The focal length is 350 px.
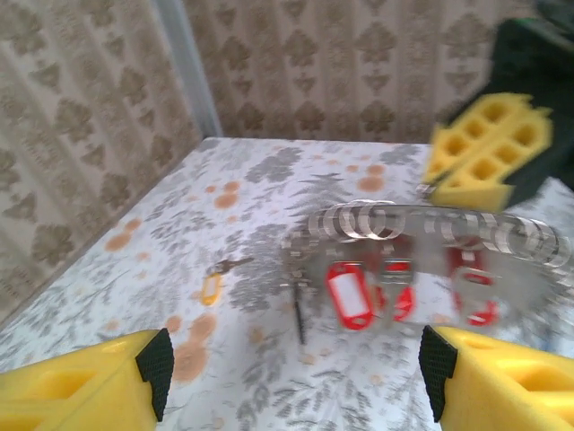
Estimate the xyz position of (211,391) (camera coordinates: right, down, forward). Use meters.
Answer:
(-0.077, 0.172, 0.340)

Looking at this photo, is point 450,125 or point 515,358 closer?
point 515,358

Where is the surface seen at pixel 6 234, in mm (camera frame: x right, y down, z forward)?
(-393, 26, 479)

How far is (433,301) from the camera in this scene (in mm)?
376

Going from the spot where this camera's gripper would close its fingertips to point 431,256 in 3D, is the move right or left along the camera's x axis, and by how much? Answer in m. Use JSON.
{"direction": "right", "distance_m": 0.075}

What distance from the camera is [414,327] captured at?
14.05 inches

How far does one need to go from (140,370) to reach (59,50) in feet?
2.009

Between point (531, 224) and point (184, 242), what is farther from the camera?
point (184, 242)

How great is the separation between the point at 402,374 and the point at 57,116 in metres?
0.584

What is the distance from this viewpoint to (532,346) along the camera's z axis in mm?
322

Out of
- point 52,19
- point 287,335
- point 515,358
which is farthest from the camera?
point 52,19

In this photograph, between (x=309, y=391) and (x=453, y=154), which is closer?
(x=453, y=154)

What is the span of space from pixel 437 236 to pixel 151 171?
25.48 inches

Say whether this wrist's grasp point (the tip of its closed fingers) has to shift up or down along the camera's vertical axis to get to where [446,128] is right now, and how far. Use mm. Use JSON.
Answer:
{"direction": "up", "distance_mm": 81}

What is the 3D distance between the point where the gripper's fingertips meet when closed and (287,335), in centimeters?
29.5

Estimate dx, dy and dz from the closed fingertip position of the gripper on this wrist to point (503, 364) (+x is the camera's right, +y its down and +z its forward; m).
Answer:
(0.041, -0.005, -0.025)

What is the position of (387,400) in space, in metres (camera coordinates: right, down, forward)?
(0.086, 0.163, 0.307)

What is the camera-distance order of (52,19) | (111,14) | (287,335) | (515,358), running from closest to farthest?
1. (515,358)
2. (287,335)
3. (52,19)
4. (111,14)

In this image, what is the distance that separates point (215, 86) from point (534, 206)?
0.648 metres

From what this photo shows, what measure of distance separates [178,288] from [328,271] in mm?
301

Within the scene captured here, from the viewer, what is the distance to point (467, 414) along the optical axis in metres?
0.071

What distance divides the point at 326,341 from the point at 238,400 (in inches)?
4.06

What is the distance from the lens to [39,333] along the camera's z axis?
17.05 inches

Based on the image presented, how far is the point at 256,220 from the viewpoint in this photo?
535 millimetres

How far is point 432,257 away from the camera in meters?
0.189

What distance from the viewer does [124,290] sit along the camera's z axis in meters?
0.467

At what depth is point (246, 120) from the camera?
80.8 cm
